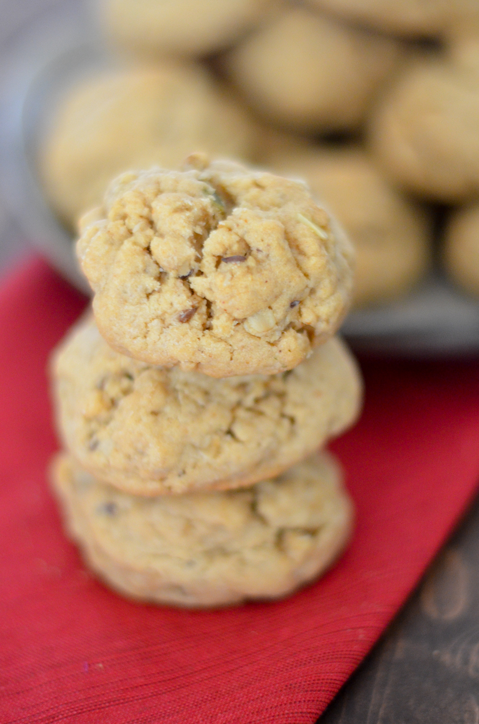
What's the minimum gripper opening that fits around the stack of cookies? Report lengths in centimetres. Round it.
About 6 cm across.
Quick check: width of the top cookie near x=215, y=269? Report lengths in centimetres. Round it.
Approximately 5 cm.
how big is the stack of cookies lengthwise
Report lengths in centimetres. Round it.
I make the stack of cookies about 9 cm.
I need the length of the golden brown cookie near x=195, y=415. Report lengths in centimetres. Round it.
It's 6 cm long.
